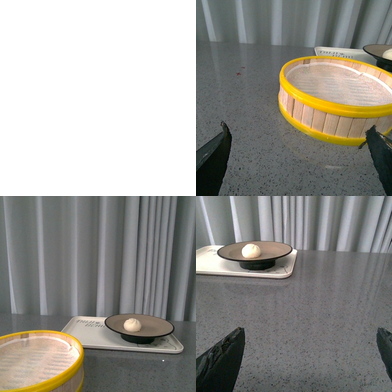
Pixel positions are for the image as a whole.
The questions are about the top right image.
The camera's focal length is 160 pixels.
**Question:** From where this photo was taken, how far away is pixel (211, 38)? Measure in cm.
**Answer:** I'd say 69.5 centimetres.

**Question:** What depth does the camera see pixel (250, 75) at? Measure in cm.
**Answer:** Its depth is about 43.2 centimetres.

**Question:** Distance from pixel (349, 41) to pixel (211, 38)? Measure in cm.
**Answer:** 60.6 centimetres

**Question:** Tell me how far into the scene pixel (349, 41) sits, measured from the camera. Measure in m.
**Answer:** I'd estimate 0.733 metres.

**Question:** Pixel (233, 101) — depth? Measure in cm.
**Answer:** Roughly 31.8 centimetres.

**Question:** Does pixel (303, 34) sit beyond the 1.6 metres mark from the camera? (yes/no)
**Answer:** No

